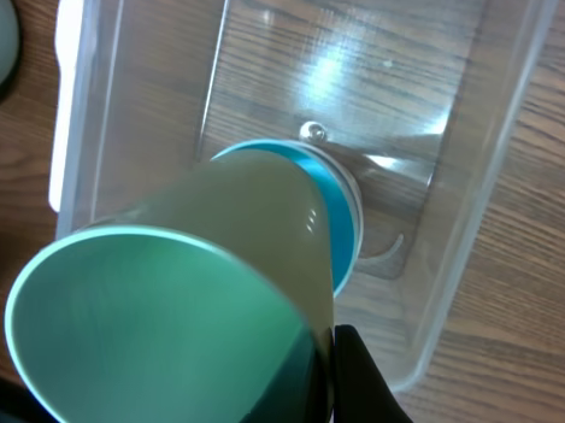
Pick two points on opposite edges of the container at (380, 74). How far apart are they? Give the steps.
Physical size: about 18.5 cm
Opposite edges: (78, 53), (488, 195)
Size in pixels = sqrt((488 - 78)^2 + (195 - 53)^2) = 434 px
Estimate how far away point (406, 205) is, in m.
0.25
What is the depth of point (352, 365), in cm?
7.1
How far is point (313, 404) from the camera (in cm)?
6.3
